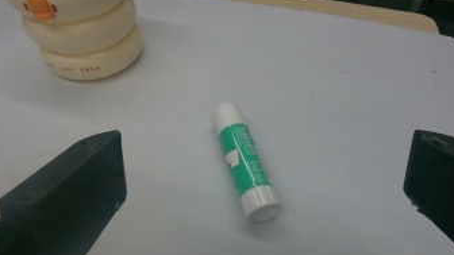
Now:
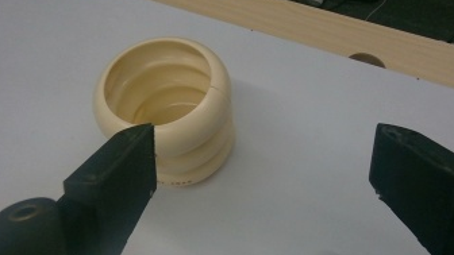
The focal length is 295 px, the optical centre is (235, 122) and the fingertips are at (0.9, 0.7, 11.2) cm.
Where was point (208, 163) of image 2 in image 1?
[117, 47]
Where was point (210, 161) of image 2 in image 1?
[117, 44]
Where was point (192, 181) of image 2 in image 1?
[100, 70]
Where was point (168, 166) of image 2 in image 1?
[72, 36]
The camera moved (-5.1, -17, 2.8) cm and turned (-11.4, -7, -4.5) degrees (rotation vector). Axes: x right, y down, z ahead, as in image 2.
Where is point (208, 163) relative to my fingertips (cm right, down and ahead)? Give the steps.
Same point in image 1: (117, 47)
Lens distortion: small
Corrected for the turn = (117, 47) rotated by (11.4, 7, 4.5) degrees = (159, -23)
Parallax in y = -23 − 163 = -186 px
Pixels from centre = -23 − 122 = -145 px
Depth = (focal length × move down − pixels from centre × move ahead) / parallax = (295 × (-17) − (-145) × 2.8) / (-186) = (-5015 − (-406)) / (-186) = -4609 / (-186) = 24.8 cm
Right of the camera = (x − centre x) × depth / focal length = (208 − 235) × 24.8 / 295 = -2.3 cm
Down from the camera = (y − centre y) × depth / focal length = (163 − 122) × 24.8 / 295 = 3.4 cm
Offset = (right, down, depth) − fingertips = (-2.3, 3.4, 24.8) − (0.9, 0.7, 11.2) = (-3.2, 2.7, 13.6) cm
Between the fingers? no
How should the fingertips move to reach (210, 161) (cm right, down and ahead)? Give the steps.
Same point in image 1: (117, 44)
Lens distortion: small
Corrected for the turn = (117, 44) rotated by (11.4, 7, 4.5) degrees = (159, -27)
Parallax in y = -27 − 161 = -188 px
Pixels from centre = -27 − 122 = -149 px
Depth = (focal length × move down − pixels from centre × move ahead) / parallax = (295 × (-17) − (-149) × 2.8) / (-188) = (-5015 − (-417.2)) / (-188) = -4597.8 / (-188) = 24.5 cm
Right of the camera = (x − centre x) × depth / focal length = (210 − 235) × 24.5 / 295 = -2.1 cm
Down from the camera = (y − centre y) × depth / focal length = (161 − 122) × 24.5 / 295 = 3.2 cm
Offset = (right, down, depth) − fingertips = (-2.1, 3.2, 24.5) − (0.9, 0.7, 11.2) = (-3.0, 2.5, 13.3) cm
Between the fingers? no
